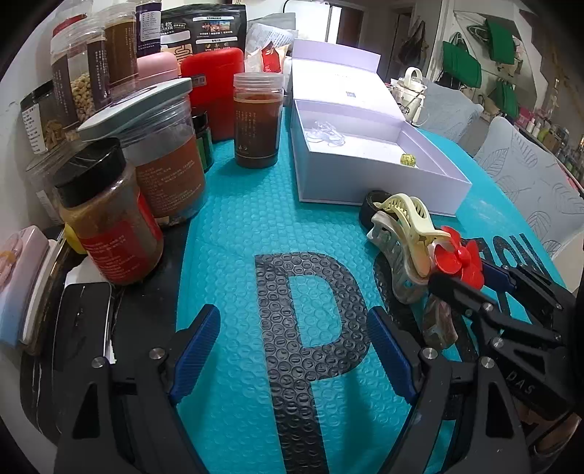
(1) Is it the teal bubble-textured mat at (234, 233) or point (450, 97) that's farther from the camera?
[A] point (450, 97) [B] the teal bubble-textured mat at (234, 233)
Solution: [A]
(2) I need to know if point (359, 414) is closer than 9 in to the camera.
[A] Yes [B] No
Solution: [A]
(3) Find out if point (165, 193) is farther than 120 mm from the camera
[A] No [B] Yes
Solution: [B]
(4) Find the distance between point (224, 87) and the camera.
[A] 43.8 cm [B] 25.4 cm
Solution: [B]
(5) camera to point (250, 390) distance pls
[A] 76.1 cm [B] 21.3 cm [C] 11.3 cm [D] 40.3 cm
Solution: [C]
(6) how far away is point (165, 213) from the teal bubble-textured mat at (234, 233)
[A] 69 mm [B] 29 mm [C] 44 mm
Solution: [A]
